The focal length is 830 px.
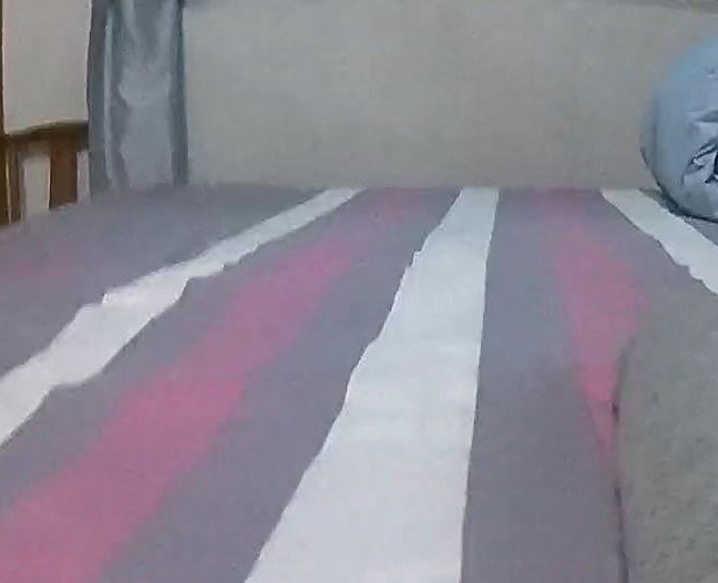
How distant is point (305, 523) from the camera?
233mm

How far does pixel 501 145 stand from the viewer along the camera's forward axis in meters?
1.637

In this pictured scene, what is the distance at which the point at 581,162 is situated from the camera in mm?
1626

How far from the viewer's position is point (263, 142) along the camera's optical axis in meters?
1.660

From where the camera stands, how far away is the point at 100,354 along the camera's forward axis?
16.50 inches

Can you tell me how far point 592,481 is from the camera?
0.829 feet

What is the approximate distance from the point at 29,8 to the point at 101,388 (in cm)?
154.3

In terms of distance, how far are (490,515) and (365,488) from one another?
4.3 centimetres

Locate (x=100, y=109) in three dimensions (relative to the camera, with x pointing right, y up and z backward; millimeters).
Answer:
(-493, 364, -1513)

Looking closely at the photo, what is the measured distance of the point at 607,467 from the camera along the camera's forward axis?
0.262m

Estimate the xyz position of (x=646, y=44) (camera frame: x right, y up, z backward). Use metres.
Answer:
(0.565, 0.530, -1.587)

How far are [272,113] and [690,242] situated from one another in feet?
3.646

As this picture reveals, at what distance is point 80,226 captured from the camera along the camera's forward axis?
0.878 meters

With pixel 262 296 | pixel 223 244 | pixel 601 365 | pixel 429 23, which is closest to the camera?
pixel 601 365

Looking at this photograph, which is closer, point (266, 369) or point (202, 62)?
point (266, 369)

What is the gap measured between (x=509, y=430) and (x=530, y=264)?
31.1cm

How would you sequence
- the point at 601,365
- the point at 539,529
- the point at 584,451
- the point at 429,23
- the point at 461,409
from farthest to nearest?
1. the point at 429,23
2. the point at 601,365
3. the point at 461,409
4. the point at 584,451
5. the point at 539,529

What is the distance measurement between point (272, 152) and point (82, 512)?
1462mm

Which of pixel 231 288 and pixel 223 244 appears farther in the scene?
pixel 223 244

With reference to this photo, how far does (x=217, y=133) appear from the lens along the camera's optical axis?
5.452 feet

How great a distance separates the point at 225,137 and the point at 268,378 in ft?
4.487

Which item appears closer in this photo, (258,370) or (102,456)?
(102,456)

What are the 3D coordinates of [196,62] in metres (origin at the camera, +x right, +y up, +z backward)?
(-0.335, 0.478, -1.643)
